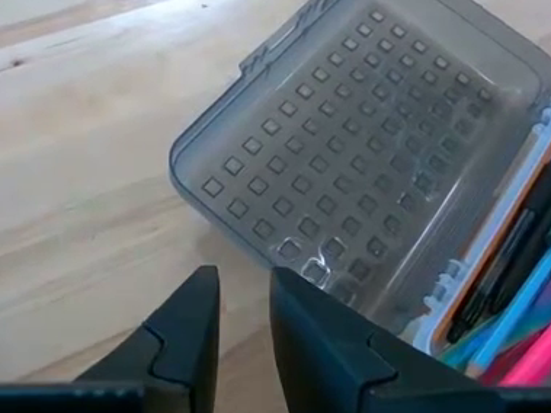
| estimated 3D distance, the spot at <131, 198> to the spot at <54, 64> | 11.6 cm |
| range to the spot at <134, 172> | 26.3 cm |
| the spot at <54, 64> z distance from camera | 29.3 cm |
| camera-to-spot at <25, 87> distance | 28.1 cm |
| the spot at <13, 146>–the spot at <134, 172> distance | 7.5 cm |
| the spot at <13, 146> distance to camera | 26.0 cm |
